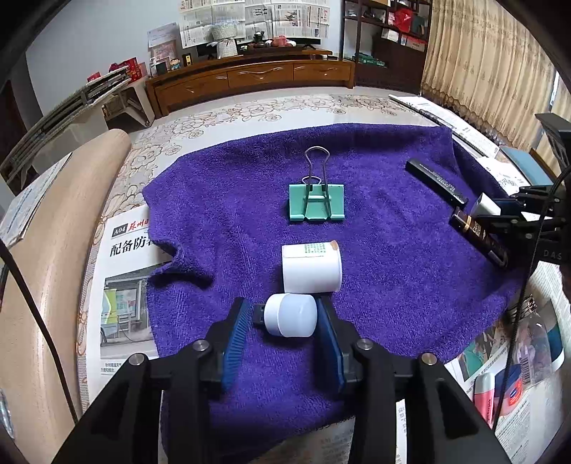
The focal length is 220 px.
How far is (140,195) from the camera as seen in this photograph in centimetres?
20.3

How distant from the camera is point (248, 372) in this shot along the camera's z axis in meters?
0.100

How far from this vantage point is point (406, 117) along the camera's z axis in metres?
0.310

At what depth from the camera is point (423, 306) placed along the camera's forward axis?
12.2 centimetres

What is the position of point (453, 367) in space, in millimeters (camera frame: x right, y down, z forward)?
(116, 81, 99)

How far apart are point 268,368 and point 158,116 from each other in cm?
206.2

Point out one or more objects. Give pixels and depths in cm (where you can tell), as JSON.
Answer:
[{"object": "wooden cabinet", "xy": [250, 77], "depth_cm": 139.9}, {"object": "green binder clip", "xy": [316, 203], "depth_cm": 15.8}, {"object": "small white cylinder", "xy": [291, 319], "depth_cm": 10.4}, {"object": "pink tube", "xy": [484, 396]}, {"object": "purple towel", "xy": [375, 232], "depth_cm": 15.6}, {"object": "white bottle", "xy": [311, 268], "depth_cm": 11.2}]

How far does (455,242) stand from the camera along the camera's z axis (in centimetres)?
14.9

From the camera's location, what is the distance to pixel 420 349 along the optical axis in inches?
4.16

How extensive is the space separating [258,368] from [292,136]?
18.7cm

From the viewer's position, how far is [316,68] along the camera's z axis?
56.70 inches

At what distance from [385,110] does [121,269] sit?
0.463 metres

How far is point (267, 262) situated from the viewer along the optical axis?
0.144 metres

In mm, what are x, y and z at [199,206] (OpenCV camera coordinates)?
(-63, -32, 157)

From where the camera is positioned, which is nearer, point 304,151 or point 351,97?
point 304,151

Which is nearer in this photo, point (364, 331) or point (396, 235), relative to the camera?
point (364, 331)

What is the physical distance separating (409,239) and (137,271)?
0.715 feet

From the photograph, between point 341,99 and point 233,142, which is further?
point 341,99
